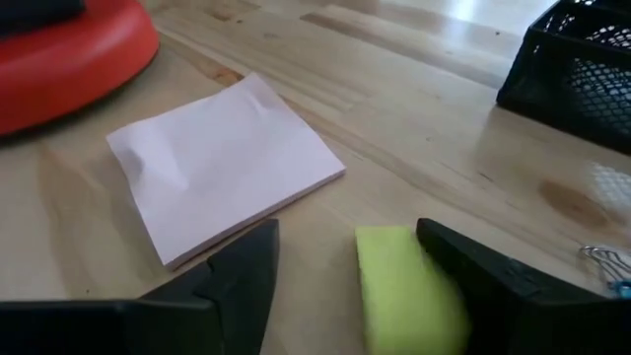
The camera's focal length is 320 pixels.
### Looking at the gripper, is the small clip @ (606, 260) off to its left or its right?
Right

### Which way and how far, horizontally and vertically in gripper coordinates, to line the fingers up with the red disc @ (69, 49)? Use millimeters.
Left 128 mm, up 60 mm

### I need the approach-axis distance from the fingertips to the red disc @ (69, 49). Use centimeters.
~6.3 cm

